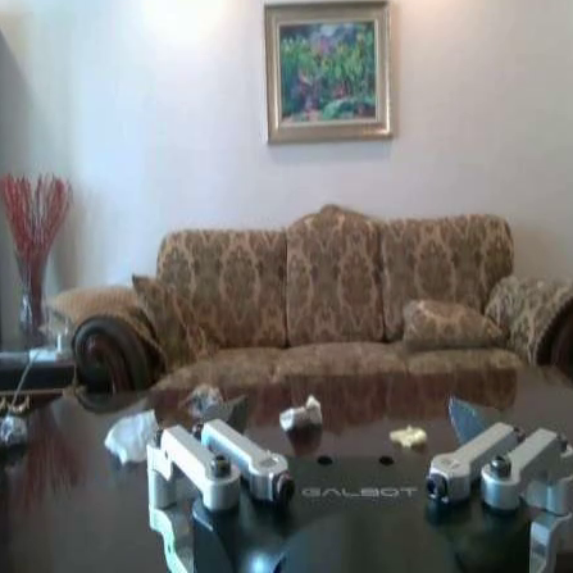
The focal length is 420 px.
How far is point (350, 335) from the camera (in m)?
2.268
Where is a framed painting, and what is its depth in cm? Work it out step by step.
Pixel: (327, 48)
Edge pixels: (267, 72), (389, 69)
Apparent span = sqrt((389 - 267)^2 + (72 - 69)^2) = 122 px
Real span: about 76.4 cm
Distance from the camera = focal length * real span / apparent span = 420 * 76.4 / 122 = 263.0 cm
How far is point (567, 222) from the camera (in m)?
2.604
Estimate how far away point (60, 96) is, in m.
2.649
